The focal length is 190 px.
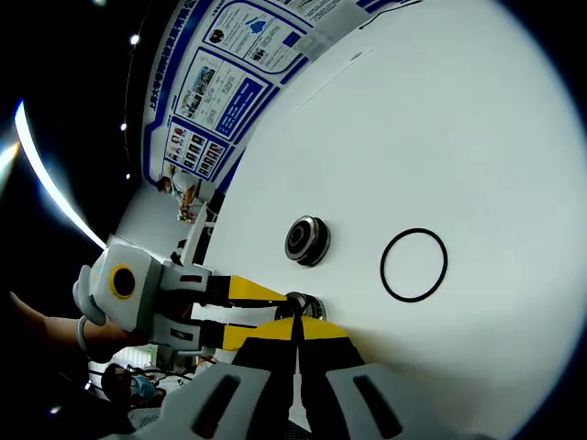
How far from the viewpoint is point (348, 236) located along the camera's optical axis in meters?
0.15

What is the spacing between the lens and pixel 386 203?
131mm

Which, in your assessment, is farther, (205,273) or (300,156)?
(300,156)

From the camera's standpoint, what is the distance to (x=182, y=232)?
400.2 centimetres

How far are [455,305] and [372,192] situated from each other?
0.10 meters

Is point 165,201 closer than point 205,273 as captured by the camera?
No

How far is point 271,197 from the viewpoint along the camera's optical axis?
1.055 feet

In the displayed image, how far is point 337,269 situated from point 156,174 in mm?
4613

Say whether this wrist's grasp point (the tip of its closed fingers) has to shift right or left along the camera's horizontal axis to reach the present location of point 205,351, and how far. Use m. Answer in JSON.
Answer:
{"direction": "left", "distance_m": 0.077}

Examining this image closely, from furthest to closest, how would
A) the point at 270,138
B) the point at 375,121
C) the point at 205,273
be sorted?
the point at 270,138, the point at 375,121, the point at 205,273

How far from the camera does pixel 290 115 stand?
0.49m

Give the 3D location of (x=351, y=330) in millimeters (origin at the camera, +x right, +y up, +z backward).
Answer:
(36, -68, -111)

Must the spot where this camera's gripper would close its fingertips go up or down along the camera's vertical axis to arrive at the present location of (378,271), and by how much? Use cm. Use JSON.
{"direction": "up", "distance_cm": 3.3}

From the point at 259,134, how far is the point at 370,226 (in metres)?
0.81

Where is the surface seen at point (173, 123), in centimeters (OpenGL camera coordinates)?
(-189.9, 159.4, -224.3)

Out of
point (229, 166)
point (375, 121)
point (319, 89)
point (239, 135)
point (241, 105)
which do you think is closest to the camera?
point (375, 121)

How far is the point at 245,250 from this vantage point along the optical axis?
0.32 m

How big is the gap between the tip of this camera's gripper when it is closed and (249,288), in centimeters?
4.5

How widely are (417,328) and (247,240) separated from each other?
0.30 meters

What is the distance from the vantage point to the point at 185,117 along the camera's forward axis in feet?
7.13

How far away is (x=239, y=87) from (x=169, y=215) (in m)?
3.43

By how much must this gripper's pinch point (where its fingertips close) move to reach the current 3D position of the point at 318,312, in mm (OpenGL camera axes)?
(12, 0, -6)

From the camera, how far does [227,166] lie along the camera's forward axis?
309.1 centimetres

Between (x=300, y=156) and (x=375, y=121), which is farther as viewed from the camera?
(x=300, y=156)

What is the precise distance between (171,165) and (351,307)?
161.17 inches

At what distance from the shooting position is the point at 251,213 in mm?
373

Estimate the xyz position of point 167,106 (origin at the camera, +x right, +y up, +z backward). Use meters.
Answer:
(-1.890, 1.749, -1.959)
